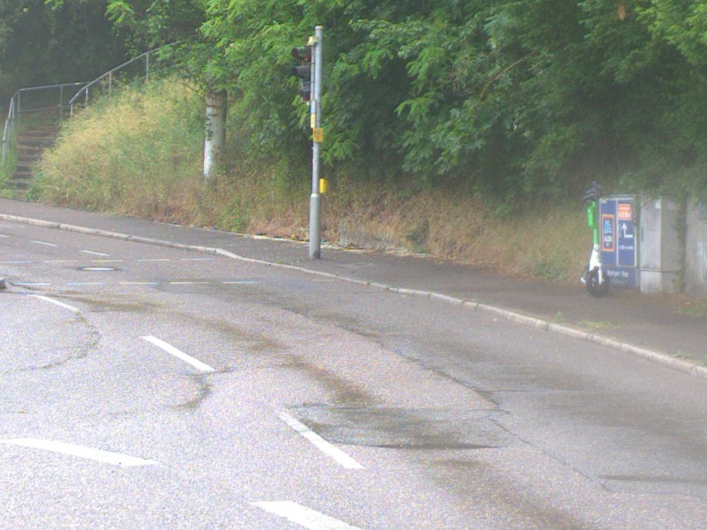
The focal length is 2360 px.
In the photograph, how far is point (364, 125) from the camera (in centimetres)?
3578

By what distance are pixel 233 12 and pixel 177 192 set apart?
6383mm

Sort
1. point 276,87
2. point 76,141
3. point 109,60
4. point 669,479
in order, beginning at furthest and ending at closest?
point 109,60 > point 76,141 > point 276,87 > point 669,479

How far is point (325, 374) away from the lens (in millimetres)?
18524

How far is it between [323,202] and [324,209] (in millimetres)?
121

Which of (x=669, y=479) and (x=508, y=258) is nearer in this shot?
(x=669, y=479)

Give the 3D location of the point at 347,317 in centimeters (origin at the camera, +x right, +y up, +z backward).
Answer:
(-6, -55, -2470)

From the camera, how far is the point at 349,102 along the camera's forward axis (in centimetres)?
3526

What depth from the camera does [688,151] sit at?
26934mm

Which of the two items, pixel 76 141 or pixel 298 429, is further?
pixel 76 141

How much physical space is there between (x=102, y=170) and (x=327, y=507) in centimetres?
3470

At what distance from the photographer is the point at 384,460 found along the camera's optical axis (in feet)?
44.8

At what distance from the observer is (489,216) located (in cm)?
3390

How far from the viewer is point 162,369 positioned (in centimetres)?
1854

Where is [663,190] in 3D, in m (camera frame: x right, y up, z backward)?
(3.62, 0.86, -27.66)

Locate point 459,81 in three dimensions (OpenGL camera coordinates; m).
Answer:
(1.56, 2.69, -34.82)

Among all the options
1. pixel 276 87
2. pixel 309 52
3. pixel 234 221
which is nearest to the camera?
pixel 309 52

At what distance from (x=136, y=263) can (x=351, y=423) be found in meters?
18.0

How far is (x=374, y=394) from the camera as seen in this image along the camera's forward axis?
17090mm

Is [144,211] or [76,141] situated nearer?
[144,211]

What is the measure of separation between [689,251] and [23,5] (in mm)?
27235

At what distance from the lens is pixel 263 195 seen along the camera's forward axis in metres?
40.3

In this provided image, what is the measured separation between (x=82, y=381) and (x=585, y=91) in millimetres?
11001
